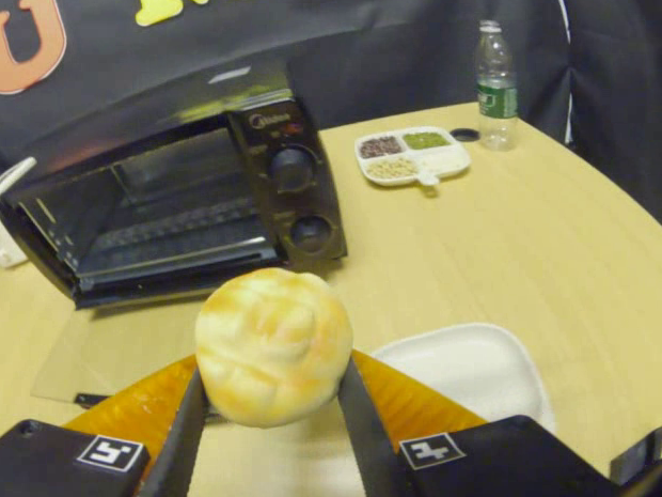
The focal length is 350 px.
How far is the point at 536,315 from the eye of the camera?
267 mm

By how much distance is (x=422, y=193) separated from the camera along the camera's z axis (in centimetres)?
43.1

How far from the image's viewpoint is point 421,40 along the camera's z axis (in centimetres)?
64.8

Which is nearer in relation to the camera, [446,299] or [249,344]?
[249,344]

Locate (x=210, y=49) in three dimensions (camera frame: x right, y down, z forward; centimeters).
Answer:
(-25.2, -50.6, 61.1)

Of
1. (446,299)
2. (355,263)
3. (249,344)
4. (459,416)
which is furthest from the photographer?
(355,263)

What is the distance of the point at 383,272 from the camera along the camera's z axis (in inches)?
13.64

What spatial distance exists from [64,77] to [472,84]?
1025mm

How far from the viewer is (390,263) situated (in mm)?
353

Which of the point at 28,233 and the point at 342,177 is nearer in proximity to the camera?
the point at 28,233

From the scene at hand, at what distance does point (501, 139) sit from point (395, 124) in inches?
8.63

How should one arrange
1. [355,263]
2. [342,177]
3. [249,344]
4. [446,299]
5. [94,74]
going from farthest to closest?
1. [94,74]
2. [342,177]
3. [355,263]
4. [446,299]
5. [249,344]

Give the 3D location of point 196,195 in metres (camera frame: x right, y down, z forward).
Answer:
(-0.188, -0.085, 0.452)

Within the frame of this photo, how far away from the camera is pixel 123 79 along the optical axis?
0.598 m

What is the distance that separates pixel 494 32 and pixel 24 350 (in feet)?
2.735

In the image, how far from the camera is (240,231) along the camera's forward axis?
0.375 meters

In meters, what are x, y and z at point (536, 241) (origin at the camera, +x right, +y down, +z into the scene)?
(0.231, -0.004, 0.331)

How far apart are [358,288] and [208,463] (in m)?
0.231

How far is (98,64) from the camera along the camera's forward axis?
1.803 ft

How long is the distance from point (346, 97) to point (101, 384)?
2.561ft

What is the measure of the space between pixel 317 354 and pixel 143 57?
81.9 centimetres

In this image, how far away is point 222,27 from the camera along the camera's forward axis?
1.905ft

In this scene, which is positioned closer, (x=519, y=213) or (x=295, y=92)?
(x=295, y=92)
